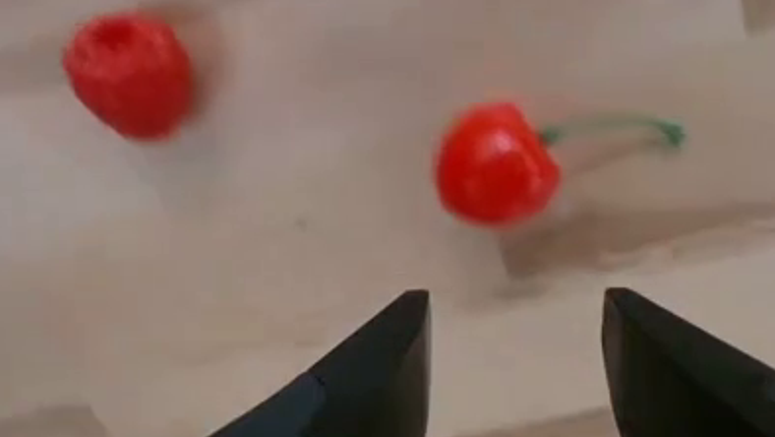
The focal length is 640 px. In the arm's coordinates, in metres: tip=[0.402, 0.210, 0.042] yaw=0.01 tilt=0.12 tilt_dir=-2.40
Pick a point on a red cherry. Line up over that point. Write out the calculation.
Red cherry: pixel (494, 164)
Spot straight below the gripper: (528, 204)
Error right in the image ≈ -0.007 m
Error up in the image ≈ 0.017 m
Image right, in the arm's axes = (cos(yaw), sin(yaw)) = (cos(0.01), sin(0.01)) = (1.000, 0.010)
Image up, in the arm's axes = (-sin(yaw), cos(yaw)) = (-0.010, 1.000)
Move = error right · image right + error up · image up = -0.007 · (1.000, 0.010) + 0.017 · (-0.010, 1.000) = (-0.007, 0.017) m
Goal = tip + move = (0.402, 0.210) + (-0.007, 0.017) = (0.395, 0.227) m
Distance to move = √((-0.007)² + 0.017²) = 0.018 m
Lined up to begin with (within 0.02 m)? 0.018 < 0.02, so yes
